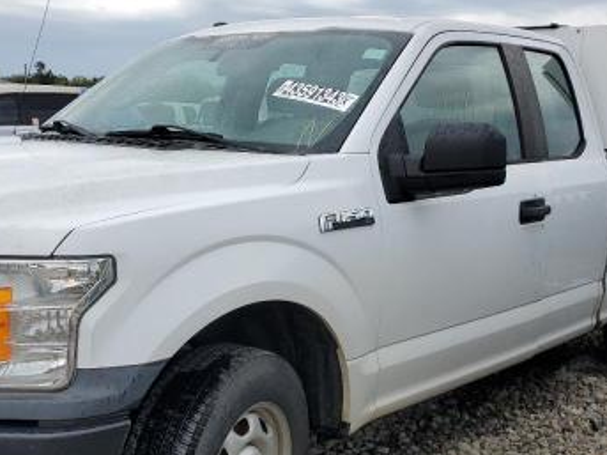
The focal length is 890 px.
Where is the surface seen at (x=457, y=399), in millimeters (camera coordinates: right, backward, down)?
(770, -4444, 859)

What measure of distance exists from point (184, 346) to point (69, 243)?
20.7 inches

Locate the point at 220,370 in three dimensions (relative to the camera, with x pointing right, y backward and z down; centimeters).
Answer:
(-23, -242, 39)

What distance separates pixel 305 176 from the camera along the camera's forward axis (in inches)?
109

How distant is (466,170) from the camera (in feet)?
9.62

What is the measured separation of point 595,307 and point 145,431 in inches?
108

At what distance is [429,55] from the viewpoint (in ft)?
11.1

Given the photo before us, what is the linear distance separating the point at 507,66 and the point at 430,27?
0.59 metres

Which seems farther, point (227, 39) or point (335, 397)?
point (227, 39)

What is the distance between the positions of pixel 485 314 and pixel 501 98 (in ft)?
3.13

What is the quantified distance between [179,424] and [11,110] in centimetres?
846

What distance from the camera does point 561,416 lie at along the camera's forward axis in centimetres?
431

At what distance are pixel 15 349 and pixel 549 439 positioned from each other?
107 inches

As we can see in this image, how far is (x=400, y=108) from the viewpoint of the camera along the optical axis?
3174 millimetres

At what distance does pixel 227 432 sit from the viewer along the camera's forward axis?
2399mm

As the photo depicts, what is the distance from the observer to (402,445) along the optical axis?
151 inches

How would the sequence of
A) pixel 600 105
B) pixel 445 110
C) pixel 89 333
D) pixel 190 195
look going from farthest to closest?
pixel 600 105 → pixel 445 110 → pixel 190 195 → pixel 89 333

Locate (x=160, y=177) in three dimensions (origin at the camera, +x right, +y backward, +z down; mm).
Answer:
(-400, -2493, -137)

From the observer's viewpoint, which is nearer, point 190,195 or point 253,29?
point 190,195

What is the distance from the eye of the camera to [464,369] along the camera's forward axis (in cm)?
347

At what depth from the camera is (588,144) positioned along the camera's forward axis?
434 cm

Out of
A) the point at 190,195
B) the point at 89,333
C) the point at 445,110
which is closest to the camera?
the point at 89,333

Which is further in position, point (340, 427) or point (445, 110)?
point (445, 110)
